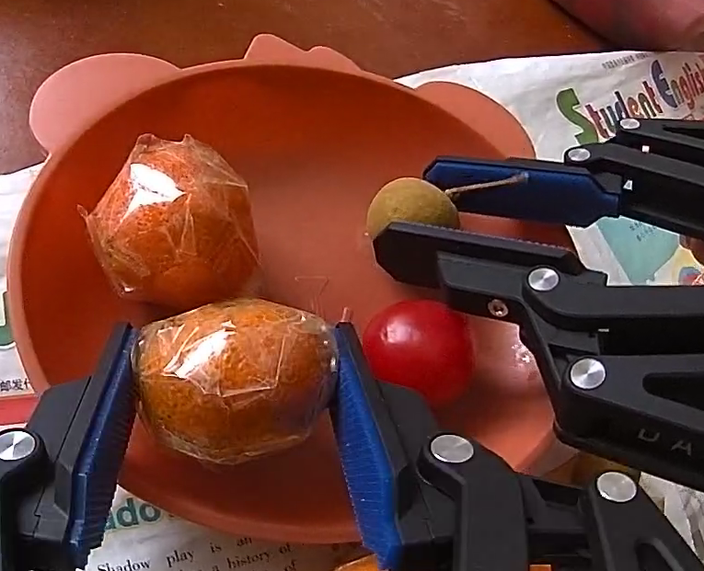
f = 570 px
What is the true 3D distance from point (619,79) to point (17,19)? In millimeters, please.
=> About 292 millimeters apart.
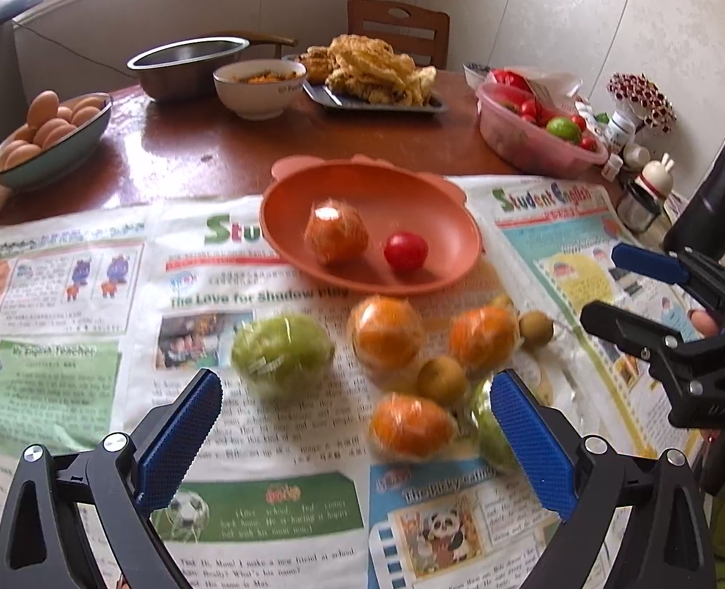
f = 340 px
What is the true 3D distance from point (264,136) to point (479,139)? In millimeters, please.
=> About 289 millimeters apart.
